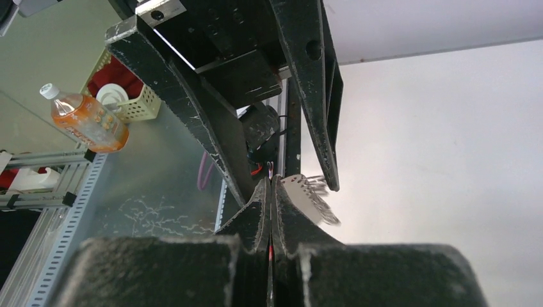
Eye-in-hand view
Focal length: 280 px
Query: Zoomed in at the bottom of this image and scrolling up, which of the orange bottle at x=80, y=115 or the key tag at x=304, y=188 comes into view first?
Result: The key tag.
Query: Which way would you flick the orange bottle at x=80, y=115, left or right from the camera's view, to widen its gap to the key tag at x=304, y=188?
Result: Left.
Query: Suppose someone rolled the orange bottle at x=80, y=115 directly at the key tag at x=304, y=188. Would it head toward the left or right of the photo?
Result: Right.
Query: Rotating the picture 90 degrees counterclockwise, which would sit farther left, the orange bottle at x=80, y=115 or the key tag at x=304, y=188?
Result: The orange bottle.
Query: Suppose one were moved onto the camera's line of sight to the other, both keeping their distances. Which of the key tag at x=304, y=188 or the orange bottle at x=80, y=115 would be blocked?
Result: The orange bottle.
